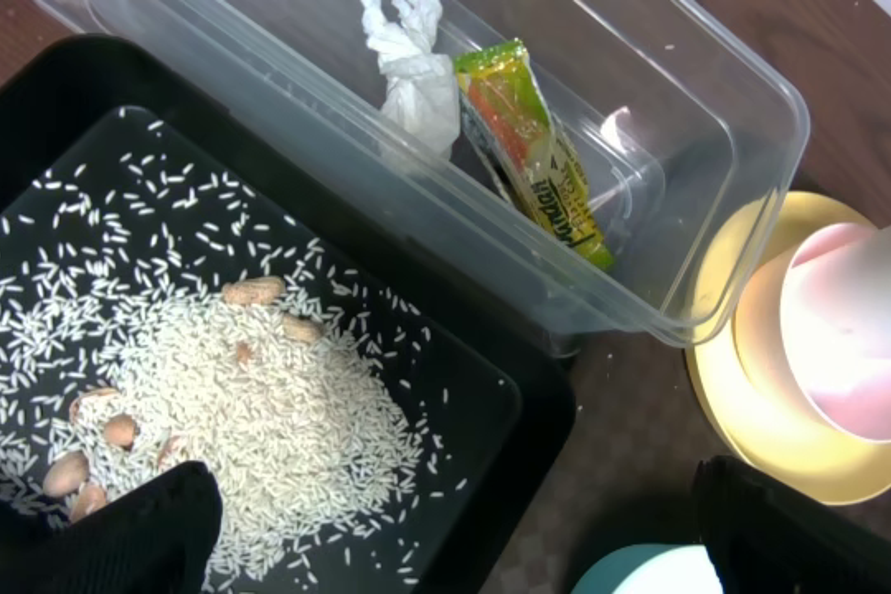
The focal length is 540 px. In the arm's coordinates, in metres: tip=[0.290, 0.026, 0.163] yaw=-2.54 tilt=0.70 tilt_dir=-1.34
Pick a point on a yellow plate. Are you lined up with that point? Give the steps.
Yellow plate: pixel (842, 469)
Going straight down, the gripper lands at: (346, 431)
Error right in the picture ≈ 0.288 m
Error up in the picture ≈ -0.023 m
Picture right, in the arm's axes = (cos(yaw), sin(yaw)) = (cos(-2.54), sin(-2.54)) = (-0.824, -0.566)
Picture up, in the arm's axes = (-sin(yaw), cos(yaw)) = (0.566, -0.824)
Move = error right × picture right + error up × picture up = 0.288 × (-0.824, -0.566) + (-0.023) × (0.566, -0.824) = (-0.250, -0.144) m
Target = tip + move = (0.290, 0.026) + (-0.250, -0.144) = (0.040, -0.118) m
Length of the move = √((-0.250)² + (-0.144)²) = 0.289 m
Lined up (within 0.02 m)? 0.289 ≥ 0.02, so no
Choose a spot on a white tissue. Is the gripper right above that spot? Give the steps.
White tissue: pixel (421, 106)
Going straight down, the gripper lands at: (346, 431)
Error right in the picture ≈ 0.024 m
Error up in the picture ≈ 0.152 m
Picture right, in the arm's axes = (cos(yaw), sin(yaw)) = (cos(-2.54), sin(-2.54)) = (-0.824, -0.566)
Picture up, in the arm's axes = (-sin(yaw), cos(yaw)) = (0.566, -0.824)
Move = error right × picture right + error up × picture up = 0.024 × (-0.824, -0.566) + 0.152 × (0.566, -0.824) = (0.066, -0.139) m
Target = tip + move = (0.290, 0.026) + (0.066, -0.139) = (0.356, -0.113) m
Length of the move = √(0.066² + (-0.139)²) = 0.154 m
Lined up (within 0.02 m)? 0.154 ≥ 0.02, so no
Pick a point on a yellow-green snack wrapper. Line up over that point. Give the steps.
Yellow-green snack wrapper: pixel (512, 131)
Going straight down, the gripper lands at: (346, 431)
Error right in the picture ≈ 0.074 m
Error up in the picture ≈ 0.153 m
Picture right, in the arm's axes = (cos(yaw), sin(yaw)) = (cos(-2.54), sin(-2.54)) = (-0.824, -0.566)
Picture up, in the arm's axes = (-sin(yaw), cos(yaw)) = (0.566, -0.824)
Move = error right × picture right + error up × picture up = 0.074 × (-0.824, -0.566) + 0.153 × (0.566, -0.824) = (0.026, -0.168) m
Target = tip + move = (0.290, 0.026) + (0.026, -0.168) = (0.316, -0.142) m
Length of the move = √(0.026² + (-0.168)²) = 0.170 m
Lined up already (within 0.02 m)? 0.170 ≥ 0.02, so no
